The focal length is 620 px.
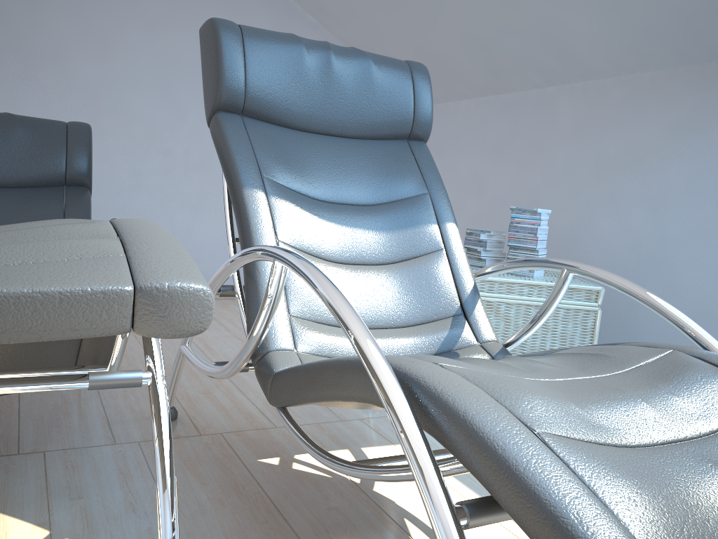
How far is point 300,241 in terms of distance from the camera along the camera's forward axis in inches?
63.0

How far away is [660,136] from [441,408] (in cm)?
265

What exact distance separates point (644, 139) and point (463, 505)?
9.08ft

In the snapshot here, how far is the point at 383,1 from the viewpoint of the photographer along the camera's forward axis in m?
3.65

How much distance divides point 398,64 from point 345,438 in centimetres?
123

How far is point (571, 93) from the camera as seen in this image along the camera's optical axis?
135 inches

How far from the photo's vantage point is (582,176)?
3.34m

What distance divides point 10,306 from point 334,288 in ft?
1.80

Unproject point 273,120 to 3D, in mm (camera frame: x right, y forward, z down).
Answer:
(-249, 1802, -432)

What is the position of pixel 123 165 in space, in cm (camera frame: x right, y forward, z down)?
(-146, 387, -65)

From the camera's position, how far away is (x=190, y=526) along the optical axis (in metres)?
1.42

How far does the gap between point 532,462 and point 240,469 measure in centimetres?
121

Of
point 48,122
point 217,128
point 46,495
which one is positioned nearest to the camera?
point 46,495

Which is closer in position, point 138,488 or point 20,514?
point 20,514

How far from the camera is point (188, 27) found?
12.9 feet

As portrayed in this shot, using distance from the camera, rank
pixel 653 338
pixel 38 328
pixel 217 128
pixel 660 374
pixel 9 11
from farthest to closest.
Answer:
pixel 9 11, pixel 653 338, pixel 217 128, pixel 660 374, pixel 38 328

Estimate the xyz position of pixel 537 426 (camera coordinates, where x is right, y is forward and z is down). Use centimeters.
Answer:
(22, 77, 19)

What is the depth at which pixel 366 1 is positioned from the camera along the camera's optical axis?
375 cm

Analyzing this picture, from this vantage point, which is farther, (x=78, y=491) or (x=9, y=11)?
(x=9, y=11)

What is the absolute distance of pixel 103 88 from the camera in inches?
148

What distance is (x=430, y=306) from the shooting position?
5.56 ft

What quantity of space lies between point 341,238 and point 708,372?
0.94 meters

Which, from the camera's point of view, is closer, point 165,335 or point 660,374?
point 165,335
